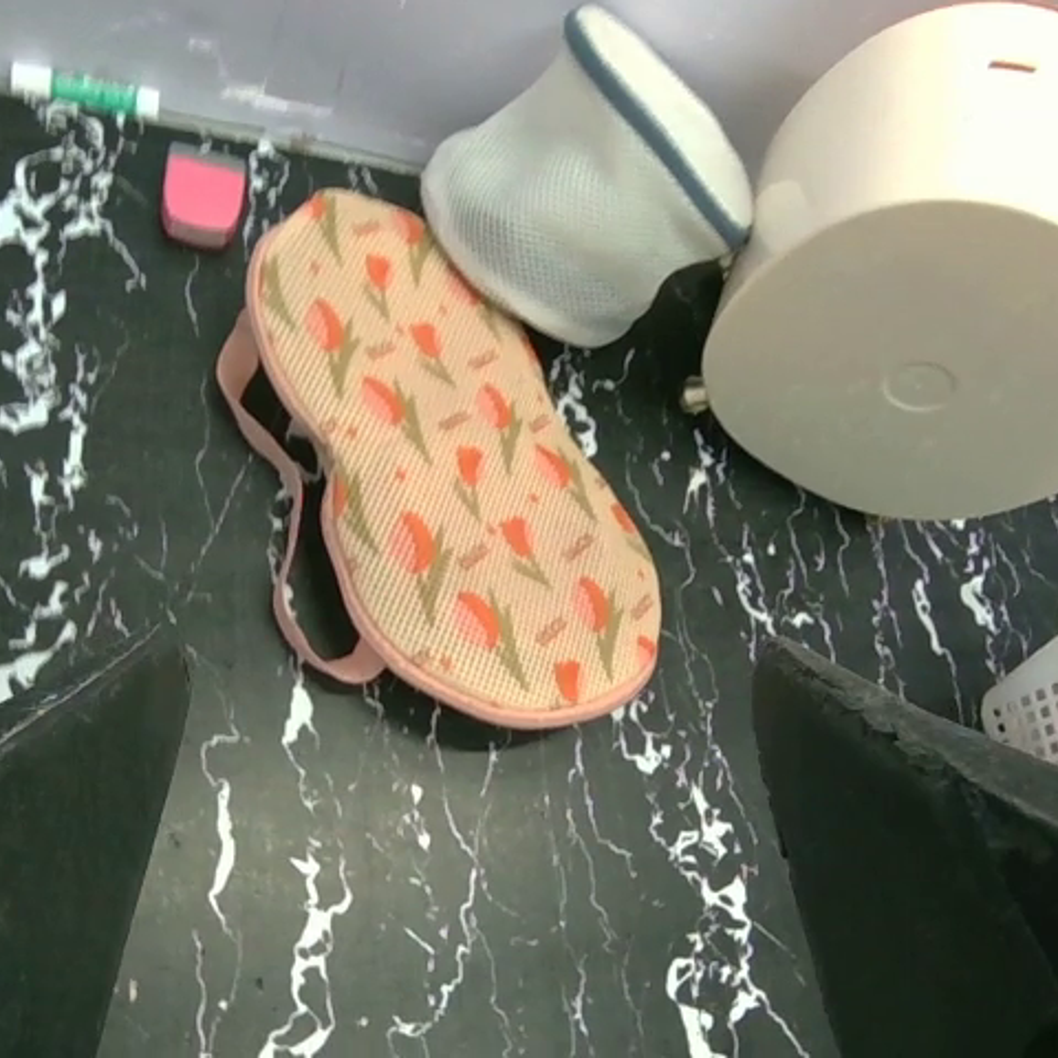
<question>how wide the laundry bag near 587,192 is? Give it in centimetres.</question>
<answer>16.9cm</answer>
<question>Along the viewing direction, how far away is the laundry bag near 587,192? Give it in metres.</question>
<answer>0.498m</answer>
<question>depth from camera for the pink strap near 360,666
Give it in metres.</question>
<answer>0.448m</answer>
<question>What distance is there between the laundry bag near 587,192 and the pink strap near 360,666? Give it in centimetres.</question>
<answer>27.1cm</answer>
